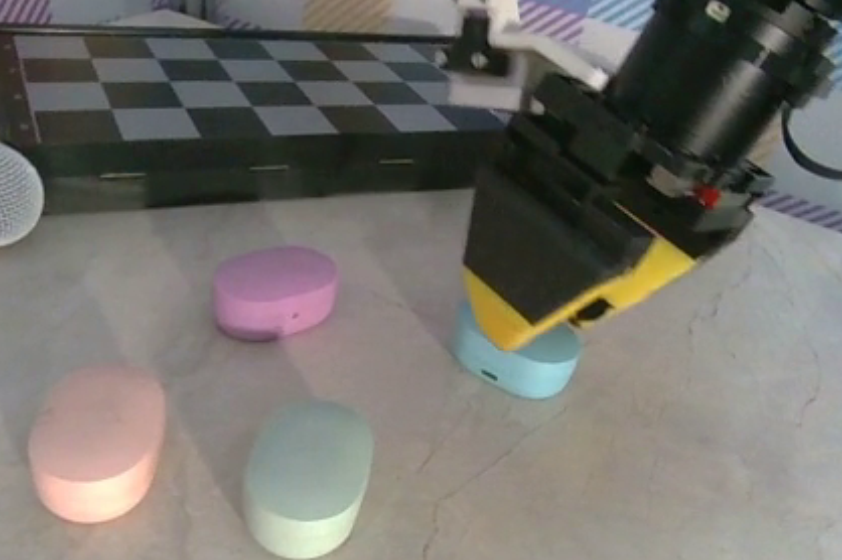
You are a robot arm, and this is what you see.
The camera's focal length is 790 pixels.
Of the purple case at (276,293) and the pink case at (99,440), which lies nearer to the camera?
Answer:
The pink case
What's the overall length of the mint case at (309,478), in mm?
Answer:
59 mm
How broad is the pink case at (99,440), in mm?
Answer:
42 mm
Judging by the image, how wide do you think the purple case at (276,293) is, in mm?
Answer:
56 mm
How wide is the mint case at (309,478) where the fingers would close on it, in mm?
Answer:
40 mm
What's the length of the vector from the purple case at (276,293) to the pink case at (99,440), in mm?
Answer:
110 mm
